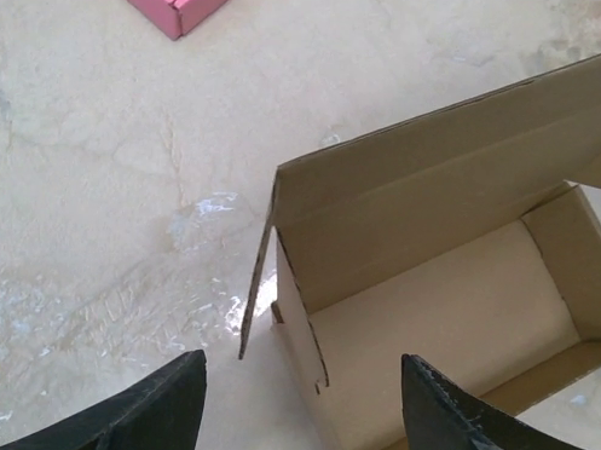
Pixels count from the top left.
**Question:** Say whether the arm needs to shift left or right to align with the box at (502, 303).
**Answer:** Right, I think.

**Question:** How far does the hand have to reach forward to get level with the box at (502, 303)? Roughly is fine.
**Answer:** 107 mm or so.

